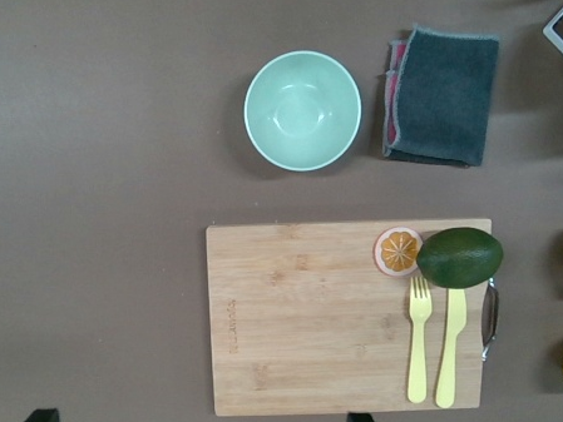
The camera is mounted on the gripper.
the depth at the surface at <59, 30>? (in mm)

Looks like 537 millimetres.

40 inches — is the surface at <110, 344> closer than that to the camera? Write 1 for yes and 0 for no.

1

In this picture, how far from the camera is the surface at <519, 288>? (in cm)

The camera is 60.5 centimetres from the surface at <519, 288>.

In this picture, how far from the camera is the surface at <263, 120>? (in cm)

54.4 centimetres from the camera.

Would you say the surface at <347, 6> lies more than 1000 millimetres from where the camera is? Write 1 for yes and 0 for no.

0

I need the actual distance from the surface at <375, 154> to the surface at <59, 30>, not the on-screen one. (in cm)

Close to 38.4 centimetres.

